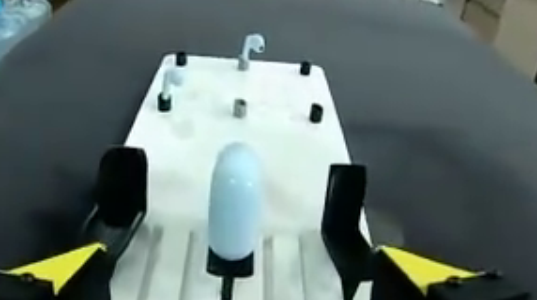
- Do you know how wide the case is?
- 23 mm
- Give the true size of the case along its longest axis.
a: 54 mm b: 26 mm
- a
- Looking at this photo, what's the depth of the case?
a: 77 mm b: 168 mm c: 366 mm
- b
